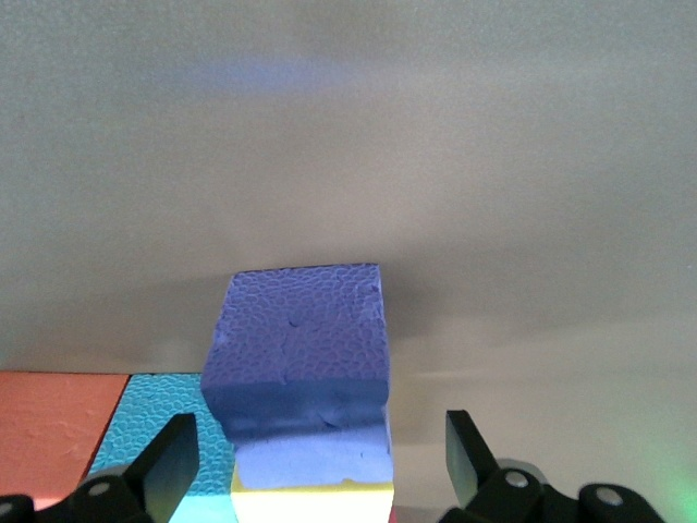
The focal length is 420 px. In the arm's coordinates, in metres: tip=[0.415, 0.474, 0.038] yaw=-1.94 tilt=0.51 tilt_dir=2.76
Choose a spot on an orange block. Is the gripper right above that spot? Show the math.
Orange block: pixel (54, 414)
Where the gripper would land: (323, 416)
Error right in the picture: about -0.122 m
Error up in the picture: about -0.019 m
Picture right, in the arm's axes = (cos(yaw), sin(yaw)) = (cos(-1.94), sin(-1.94)) = (-0.361, -0.933)
Picture up, in the arm's axes = (-sin(yaw), cos(yaw)) = (0.933, -0.361)
Move = error right * picture right + error up * picture up = -0.122 * (-0.361, -0.933) + (-0.019) * (0.933, -0.361) = (0.026, 0.121) m
Target = tip + move = (0.415, 0.474) + (0.026, 0.121) = (0.441, 0.595) m
Length of the move = sqrt(0.026^2 + 0.121^2) = 0.124 m
Lined up (within 0.02 m)? 0.124 >= 0.02, so no
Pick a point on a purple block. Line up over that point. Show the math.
Purple block: pixel (298, 362)
Where the gripper would land: (323, 416)
Error right in the picture: about -0.006 m
Error up in the picture: about 0.045 m
Picture right, in the arm's axes = (cos(yaw), sin(yaw)) = (cos(-1.94), sin(-1.94)) = (-0.361, -0.933)
Picture up, in the arm's axes = (-sin(yaw), cos(yaw)) = (0.933, -0.361)
Move = error right * picture right + error up * picture up = -0.006 * (-0.361, -0.933) + 0.045 * (0.933, -0.361) = (0.044, -0.011) m
Target = tip + move = (0.415, 0.474) + (0.044, -0.011) = (0.459, 0.463) m
Length of the move = sqrt(0.044^2 + (-0.011)^2) = 0.045 m
Lined up to begin with (within 0.02 m)? 0.045 >= 0.02, so no
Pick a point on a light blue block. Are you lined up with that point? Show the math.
Light blue block: pixel (154, 397)
Where the gripper would land: (323, 416)
Error right in the picture: about -0.082 m
Error up in the picture: about -0.021 m (measured in the arm's xy plane; from this camera angle, the point appears above the landing spot)
Picture right, in the arm's axes = (cos(yaw), sin(yaw)) = (cos(-1.94), sin(-1.94)) = (-0.361, -0.933)
Picture up, in the arm's axes = (-sin(yaw), cos(yaw)) = (0.933, -0.361)
Move = error right * picture right + error up * picture up = -0.082 * (-0.361, -0.933) + (-0.021) * (0.933, -0.361) = (0.010, 0.084) m
Target = tip + move = (0.415, 0.474) + (0.010, 0.084) = (0.425, 0.558) m
Length of the move = sqrt(0.010^2 + 0.084^2) = 0.085 m
Lined up (within 0.02 m)? 0.085 >= 0.02, so no
